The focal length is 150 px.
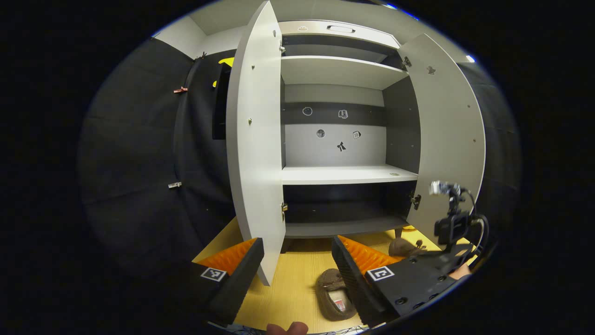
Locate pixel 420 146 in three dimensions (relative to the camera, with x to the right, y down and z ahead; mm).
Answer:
(415, -86, 366)

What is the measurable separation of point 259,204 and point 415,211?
19.41 inches

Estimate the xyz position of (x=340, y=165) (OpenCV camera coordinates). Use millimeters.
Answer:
(196, -18, 651)

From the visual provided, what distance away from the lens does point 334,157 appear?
0.650 metres

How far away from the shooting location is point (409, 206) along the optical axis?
40.7cm

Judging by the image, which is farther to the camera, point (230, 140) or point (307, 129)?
point (307, 129)

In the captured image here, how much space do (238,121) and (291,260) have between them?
1.673 ft

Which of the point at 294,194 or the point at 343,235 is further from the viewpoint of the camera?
the point at 294,194

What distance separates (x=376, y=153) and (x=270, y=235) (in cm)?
61.6

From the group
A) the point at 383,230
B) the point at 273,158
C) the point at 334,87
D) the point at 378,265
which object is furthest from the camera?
the point at 334,87

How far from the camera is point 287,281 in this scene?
12.95 inches

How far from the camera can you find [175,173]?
27.61 inches

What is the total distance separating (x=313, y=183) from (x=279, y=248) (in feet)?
0.754

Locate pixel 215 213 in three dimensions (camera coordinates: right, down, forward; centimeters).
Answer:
(-56.6, 35.5, 88.4)

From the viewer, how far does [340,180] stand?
398 millimetres

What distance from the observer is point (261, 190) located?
0.751ft

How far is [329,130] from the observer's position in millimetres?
625

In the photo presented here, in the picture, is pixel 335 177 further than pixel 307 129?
No

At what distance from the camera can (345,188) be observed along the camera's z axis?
0.652 meters

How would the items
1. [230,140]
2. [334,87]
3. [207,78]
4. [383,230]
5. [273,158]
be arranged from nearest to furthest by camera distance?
[230,140] → [273,158] → [383,230] → [334,87] → [207,78]

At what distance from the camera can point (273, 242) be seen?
0.291 metres

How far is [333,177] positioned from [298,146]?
0.285 m

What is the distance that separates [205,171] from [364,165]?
0.925 m
